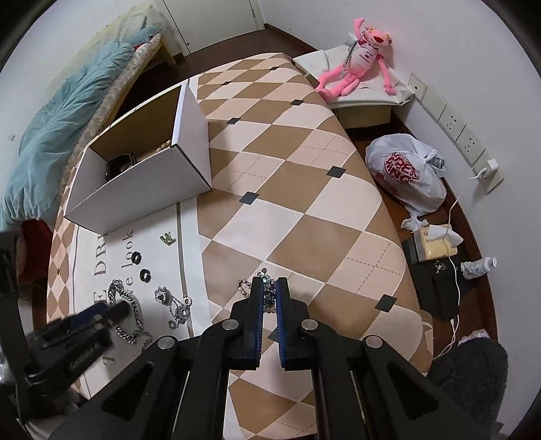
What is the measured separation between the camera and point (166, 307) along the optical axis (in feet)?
0.555

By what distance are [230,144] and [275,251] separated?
13.7 cm

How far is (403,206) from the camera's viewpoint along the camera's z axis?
581mm

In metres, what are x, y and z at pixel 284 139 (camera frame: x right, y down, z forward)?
(0.017, -0.097, 0.208)

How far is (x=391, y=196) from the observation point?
1.980ft

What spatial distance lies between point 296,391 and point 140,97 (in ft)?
7.146

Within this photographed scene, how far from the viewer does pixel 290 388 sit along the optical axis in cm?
12.7

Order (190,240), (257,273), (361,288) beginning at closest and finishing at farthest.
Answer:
1. (361,288)
2. (257,273)
3. (190,240)

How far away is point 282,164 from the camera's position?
0.197 metres

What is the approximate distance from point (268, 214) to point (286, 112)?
0.137 metres

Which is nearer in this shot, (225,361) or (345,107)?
(225,361)

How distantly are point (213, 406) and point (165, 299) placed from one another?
6.15 inches

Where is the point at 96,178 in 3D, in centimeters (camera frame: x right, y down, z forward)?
(-24.8, -7.5, 21.6)

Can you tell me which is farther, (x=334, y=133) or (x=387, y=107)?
(x=387, y=107)

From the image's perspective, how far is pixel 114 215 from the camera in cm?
19.0

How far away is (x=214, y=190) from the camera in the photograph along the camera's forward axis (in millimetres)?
202

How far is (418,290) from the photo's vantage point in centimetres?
48.6

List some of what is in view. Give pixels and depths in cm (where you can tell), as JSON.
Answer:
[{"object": "teal blanket", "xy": [64, 115]}, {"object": "plastic bag", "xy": [406, 173], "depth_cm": 45.1}, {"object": "thin jewelled bracelet", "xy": [266, 279]}, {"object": "pink plush toy", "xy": [362, 64], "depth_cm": 52.1}]
